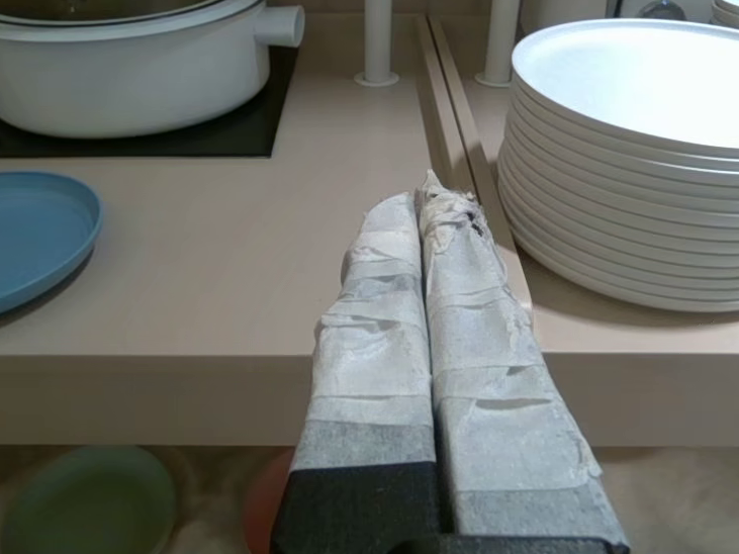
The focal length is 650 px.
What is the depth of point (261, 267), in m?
0.470
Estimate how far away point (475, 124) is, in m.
0.607
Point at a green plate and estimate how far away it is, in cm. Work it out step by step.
Pixel: (90, 516)
Endpoints: (6, 512), (175, 512)
Size in pixels = 175 - 6 = 169 px
Real size ~ 19.4 cm
Depth = focal length * real size / size in pixels = 650 * 19.4 / 169 = 74.6 cm
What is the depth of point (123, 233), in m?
0.507
